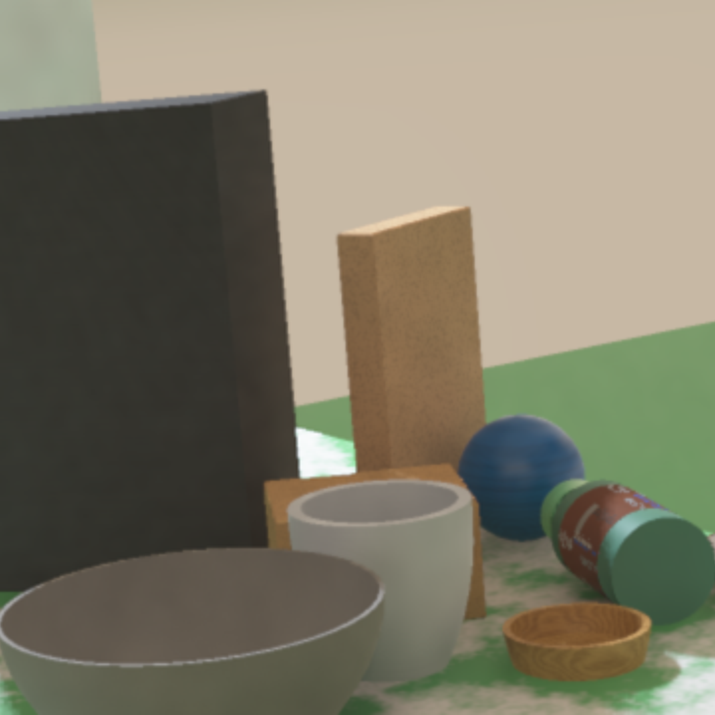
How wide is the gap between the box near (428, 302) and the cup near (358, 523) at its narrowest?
9.7 centimetres
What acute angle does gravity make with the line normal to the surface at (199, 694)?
75 degrees
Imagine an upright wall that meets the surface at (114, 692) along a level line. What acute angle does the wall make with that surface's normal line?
77 degrees
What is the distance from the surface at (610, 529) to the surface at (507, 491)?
10.4 centimetres
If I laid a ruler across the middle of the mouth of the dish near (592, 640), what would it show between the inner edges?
4.8 centimetres
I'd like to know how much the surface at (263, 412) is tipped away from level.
90 degrees
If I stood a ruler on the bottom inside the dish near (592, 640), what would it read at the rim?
1.0 centimetres
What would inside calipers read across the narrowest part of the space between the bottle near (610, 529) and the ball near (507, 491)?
1.7 centimetres
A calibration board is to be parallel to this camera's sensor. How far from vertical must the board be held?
10 degrees
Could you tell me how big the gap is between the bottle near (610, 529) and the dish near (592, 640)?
0.7 centimetres
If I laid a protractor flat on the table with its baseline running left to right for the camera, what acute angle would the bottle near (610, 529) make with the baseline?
76 degrees
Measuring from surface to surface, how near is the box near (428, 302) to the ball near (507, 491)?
0.6 centimetres
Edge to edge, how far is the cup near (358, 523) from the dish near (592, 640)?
1.5 centimetres
